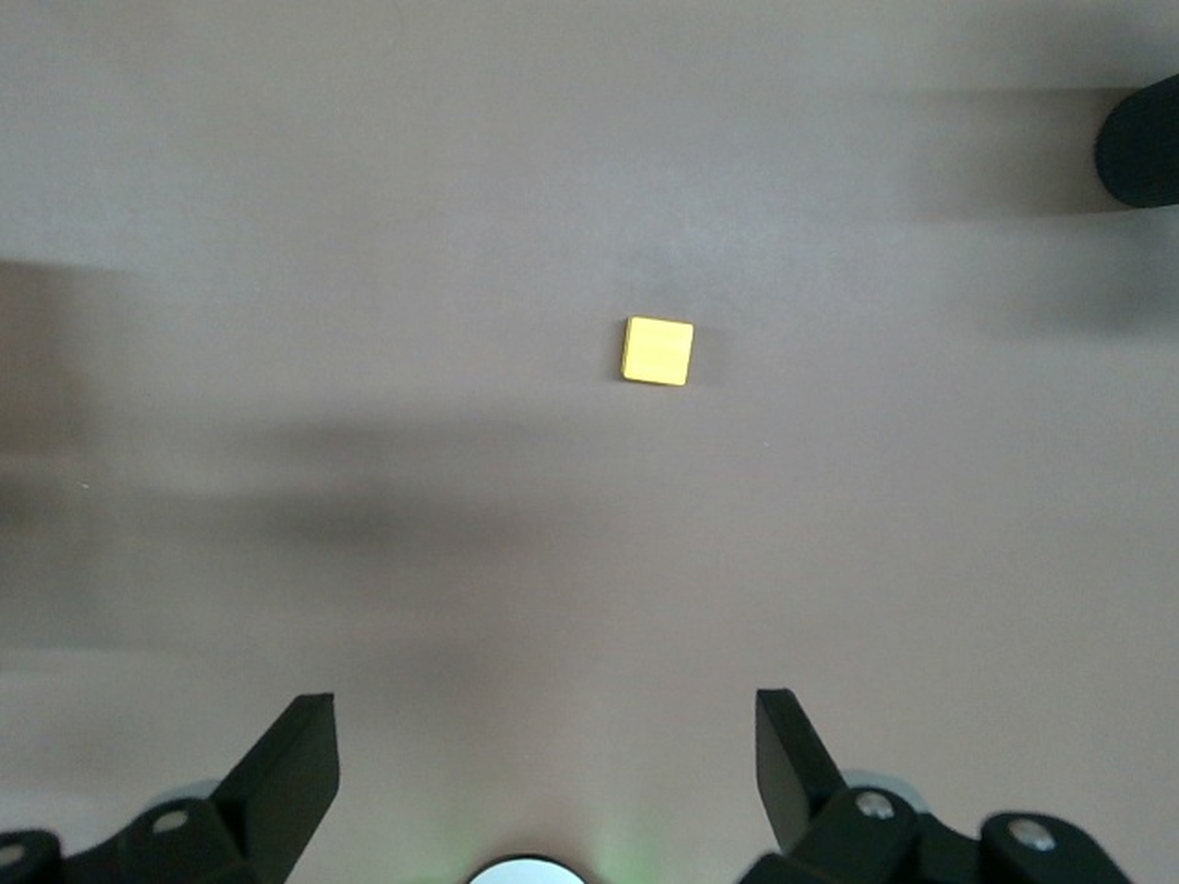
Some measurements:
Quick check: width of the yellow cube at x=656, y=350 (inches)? 2.0in.
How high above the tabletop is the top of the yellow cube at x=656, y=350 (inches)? 1.8in.
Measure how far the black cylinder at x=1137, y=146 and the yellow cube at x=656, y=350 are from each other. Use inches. 16.0in.
